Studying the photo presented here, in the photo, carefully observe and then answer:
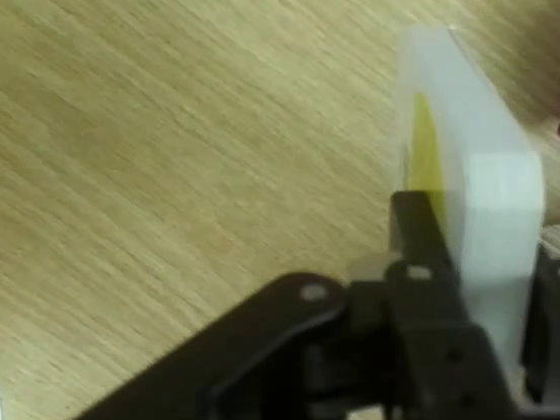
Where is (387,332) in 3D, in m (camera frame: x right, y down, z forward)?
(0.018, 0.020, 0.122)

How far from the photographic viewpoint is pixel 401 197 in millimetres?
165

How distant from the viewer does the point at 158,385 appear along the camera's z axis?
10.1 centimetres

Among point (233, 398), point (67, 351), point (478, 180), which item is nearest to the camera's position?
point (233, 398)

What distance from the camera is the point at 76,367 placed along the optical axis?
0.990ft

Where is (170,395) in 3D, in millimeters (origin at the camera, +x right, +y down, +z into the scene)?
(-14, 24, 99)

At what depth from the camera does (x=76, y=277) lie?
0.963 ft

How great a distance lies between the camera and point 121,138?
28.2 centimetres

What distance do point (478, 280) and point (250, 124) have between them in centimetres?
16.3

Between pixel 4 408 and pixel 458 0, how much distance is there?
0.237 meters

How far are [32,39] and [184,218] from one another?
0.086m

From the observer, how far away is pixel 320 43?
276 mm

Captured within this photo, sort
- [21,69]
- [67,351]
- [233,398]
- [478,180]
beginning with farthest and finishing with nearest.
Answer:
1. [67,351]
2. [21,69]
3. [478,180]
4. [233,398]

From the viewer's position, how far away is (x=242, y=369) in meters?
0.103

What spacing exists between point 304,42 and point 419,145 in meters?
0.119

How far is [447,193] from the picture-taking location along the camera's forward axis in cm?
14.2

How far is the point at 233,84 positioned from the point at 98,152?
0.057m

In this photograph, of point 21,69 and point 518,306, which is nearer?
point 518,306

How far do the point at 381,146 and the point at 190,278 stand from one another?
0.297ft

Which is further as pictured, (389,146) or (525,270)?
(389,146)

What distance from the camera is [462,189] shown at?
13.1 centimetres

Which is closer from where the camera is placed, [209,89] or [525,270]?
[525,270]

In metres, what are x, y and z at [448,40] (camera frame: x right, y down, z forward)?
(0.042, -0.042, 0.179)
